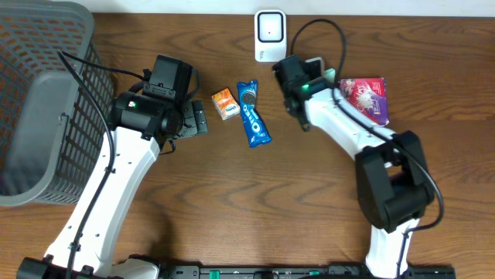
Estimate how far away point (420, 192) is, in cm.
50.8
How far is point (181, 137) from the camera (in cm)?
65.7
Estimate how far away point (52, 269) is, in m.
0.429
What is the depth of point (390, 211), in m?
0.501
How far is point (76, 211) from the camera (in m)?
0.414
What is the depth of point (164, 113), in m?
0.482
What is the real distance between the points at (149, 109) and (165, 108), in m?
0.021
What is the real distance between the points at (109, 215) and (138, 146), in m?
0.091
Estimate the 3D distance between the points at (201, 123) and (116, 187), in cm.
27.7
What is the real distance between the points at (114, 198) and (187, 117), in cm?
26.4
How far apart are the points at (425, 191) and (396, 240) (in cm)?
10.6
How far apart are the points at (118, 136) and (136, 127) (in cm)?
2.5
